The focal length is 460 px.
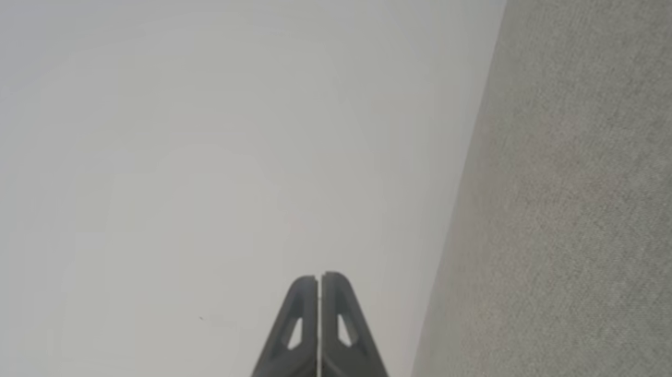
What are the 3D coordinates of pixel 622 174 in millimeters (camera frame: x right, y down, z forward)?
(121, -6, 198)

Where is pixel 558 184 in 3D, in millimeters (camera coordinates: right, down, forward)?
(116, -2, 245)

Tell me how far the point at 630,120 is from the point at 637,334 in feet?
0.286

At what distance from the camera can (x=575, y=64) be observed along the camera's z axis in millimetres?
239

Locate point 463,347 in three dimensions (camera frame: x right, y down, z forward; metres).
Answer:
(0.103, 0.129, 0.369)

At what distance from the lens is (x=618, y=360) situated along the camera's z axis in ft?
0.629

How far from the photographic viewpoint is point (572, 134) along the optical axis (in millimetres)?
236

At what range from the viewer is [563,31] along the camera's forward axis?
0.256 m

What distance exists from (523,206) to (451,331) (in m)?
0.171

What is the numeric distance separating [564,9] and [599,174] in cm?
10.2

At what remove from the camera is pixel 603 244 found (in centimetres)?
20.6

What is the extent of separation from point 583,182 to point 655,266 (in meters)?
0.059

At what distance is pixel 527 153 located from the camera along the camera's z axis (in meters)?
0.284

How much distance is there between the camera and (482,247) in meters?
0.347

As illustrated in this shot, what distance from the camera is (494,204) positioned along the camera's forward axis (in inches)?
13.07

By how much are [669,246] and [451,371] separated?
266 mm

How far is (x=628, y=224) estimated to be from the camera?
19.2cm
